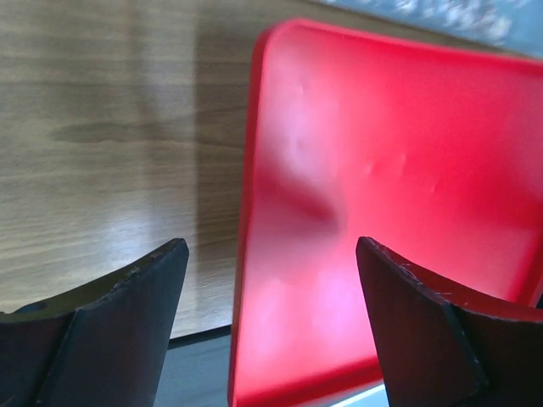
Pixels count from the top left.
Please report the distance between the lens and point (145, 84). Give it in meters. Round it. Estimated at 0.16 meters.
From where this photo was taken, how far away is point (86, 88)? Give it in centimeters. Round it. Its depth is about 15 centimeters.
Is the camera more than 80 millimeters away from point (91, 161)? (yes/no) Yes.
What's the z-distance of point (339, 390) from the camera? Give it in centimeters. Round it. 20 centimeters from the camera.
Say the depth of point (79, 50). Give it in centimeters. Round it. 15 centimeters or so.
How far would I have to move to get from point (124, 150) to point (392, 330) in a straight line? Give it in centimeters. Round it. About 15 centimeters, straight-line.
